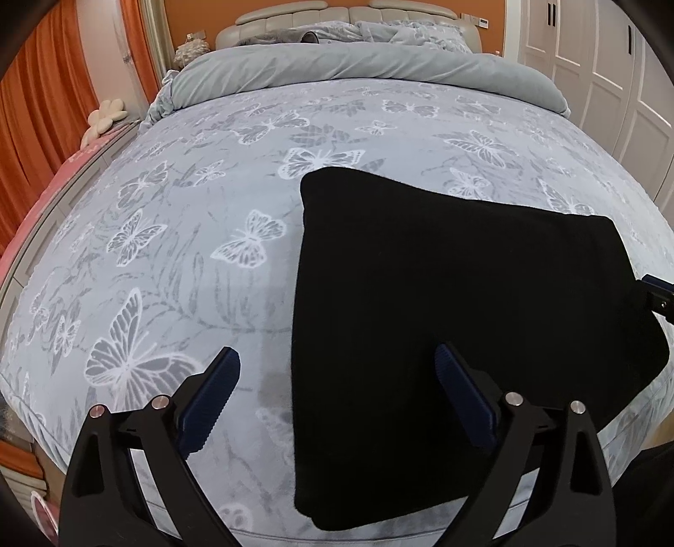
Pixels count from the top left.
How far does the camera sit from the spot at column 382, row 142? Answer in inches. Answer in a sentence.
I'd estimate 13.9 in.
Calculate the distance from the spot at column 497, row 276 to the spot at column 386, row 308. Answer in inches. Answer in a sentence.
It comes to 2.8 in.
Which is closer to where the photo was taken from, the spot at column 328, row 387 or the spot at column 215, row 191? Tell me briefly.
The spot at column 328, row 387, it seems.
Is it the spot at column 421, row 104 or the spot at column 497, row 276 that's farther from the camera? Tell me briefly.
The spot at column 421, row 104, I'd say.
